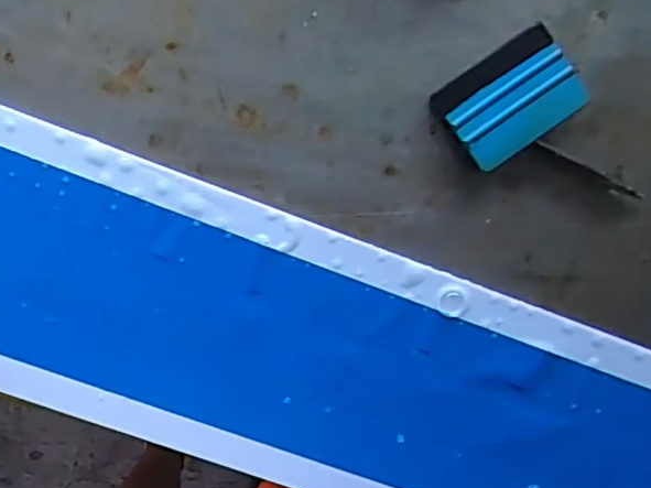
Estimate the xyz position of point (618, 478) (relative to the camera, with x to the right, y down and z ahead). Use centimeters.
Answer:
(23.6, 19.6, 57.5)

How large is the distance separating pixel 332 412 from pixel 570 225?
0.759ft

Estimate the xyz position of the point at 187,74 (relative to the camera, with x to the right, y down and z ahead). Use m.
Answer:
(-0.103, -0.122, 0.488)

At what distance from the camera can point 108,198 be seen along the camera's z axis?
1.552ft

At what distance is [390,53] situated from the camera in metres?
0.521

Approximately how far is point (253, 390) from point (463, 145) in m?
0.240

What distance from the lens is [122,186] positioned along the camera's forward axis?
47.3 cm

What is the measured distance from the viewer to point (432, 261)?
0.538m

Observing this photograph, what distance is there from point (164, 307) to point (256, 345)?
0.076 m

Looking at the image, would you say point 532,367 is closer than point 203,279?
No

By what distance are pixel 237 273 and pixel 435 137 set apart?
180mm

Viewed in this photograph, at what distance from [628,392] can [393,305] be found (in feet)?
0.663

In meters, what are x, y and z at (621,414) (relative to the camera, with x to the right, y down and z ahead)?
(0.232, 0.140, 0.566)

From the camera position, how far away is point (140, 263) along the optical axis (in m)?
0.479

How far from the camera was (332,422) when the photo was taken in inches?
20.46

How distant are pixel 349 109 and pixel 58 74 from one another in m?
0.213

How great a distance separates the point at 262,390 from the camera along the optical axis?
1.659ft

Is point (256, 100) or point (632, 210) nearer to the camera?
point (256, 100)

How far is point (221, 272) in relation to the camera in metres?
0.495

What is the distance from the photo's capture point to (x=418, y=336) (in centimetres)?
52.8

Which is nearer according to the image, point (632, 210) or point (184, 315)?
point (184, 315)
